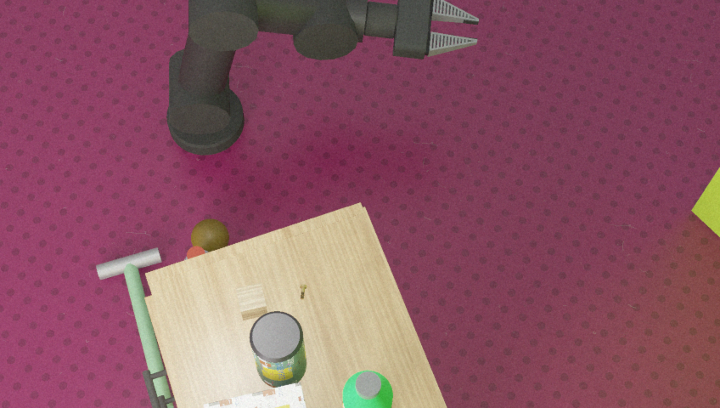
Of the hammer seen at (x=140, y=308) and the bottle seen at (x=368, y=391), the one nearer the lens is the bottle.
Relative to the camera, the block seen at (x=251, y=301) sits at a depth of 1.45 m.
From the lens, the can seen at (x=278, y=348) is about 1.33 m away.
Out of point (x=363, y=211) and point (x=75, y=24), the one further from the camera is point (x=75, y=24).
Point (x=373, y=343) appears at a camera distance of 1.46 m.
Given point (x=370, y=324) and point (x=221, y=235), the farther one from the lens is point (x=221, y=235).
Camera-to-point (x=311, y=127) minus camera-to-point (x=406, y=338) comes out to 0.60 m.
